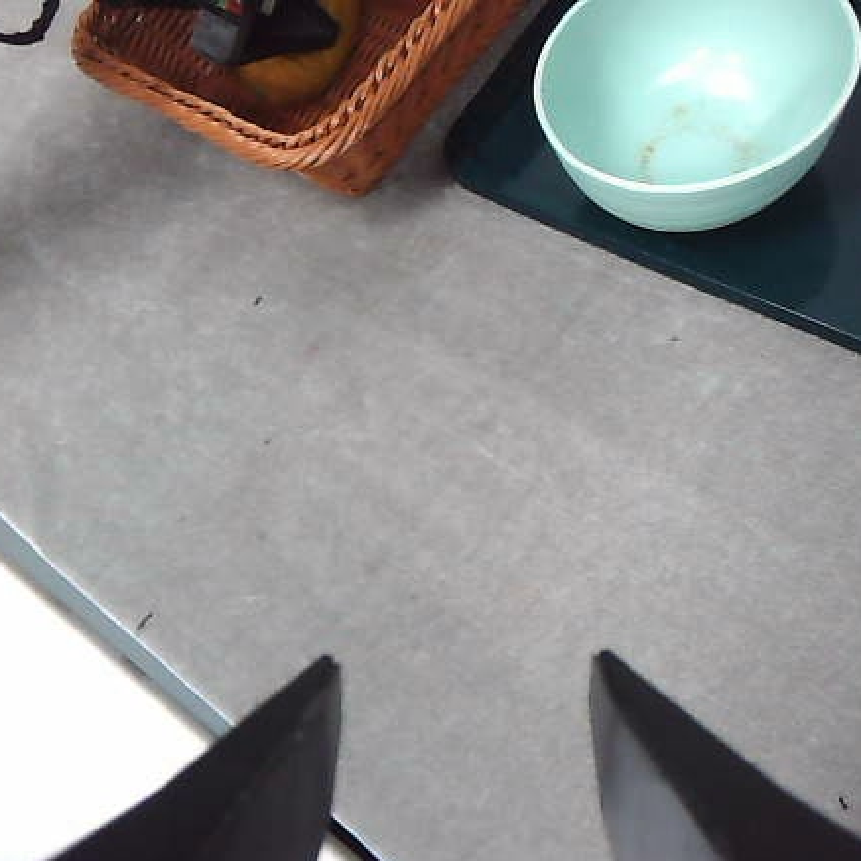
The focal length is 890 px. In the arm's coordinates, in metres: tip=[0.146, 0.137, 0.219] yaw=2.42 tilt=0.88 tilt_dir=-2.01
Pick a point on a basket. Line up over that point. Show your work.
Basket: pixel (416, 48)
Where the gripper would land: (646, 820)
Error right in the image ≈ -0.063 m
Error up in the image ≈ 0.300 m
Image right, in the arm's axes = (cos(yaw), sin(yaw)) = (cos(2.42), sin(2.42)) = (-0.751, 0.661)
Image up, in the arm's axes = (-sin(yaw), cos(yaw)) = (-0.661, -0.751)
Move = error right · image right + error up · image up = -0.063 · (-0.751, 0.661) + 0.300 · (-0.661, -0.751) = (-0.151, -0.267) m
Target = tip + move = (0.146, 0.137) + (-0.151, -0.267) = (-0.005, -0.130) m
Length of the move = √((-0.151)² + (-0.267)²) = 0.307 m
Lined up before the move (within 0.02 m)? 0.307 ≥ 0.02, so no
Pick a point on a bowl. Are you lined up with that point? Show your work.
Bowl: pixel (684, 109)
Where the gripper would land: (646, 820)
Error right in the image ≈ 0.042 m
Error up in the image ≈ 0.290 m
Image right, in the arm's axes = (cos(yaw), sin(yaw)) = (cos(2.42), sin(2.42)) = (-0.751, 0.661)
Image up, in the arm's axes = (-sin(yaw), cos(yaw)) = (-0.661, -0.751)
Move = error right · image right + error up · image up = 0.042 · (-0.751, 0.661) + 0.290 · (-0.661, -0.751) = (-0.223, -0.190) m
Target = tip + move = (0.146, 0.137) + (-0.223, -0.190) = (-0.077, -0.053) m
Length of the move = √((-0.223)² + (-0.190)²) = 0.293 m
Lined up (within 0.02 m)? 0.293 ≥ 0.02, so no
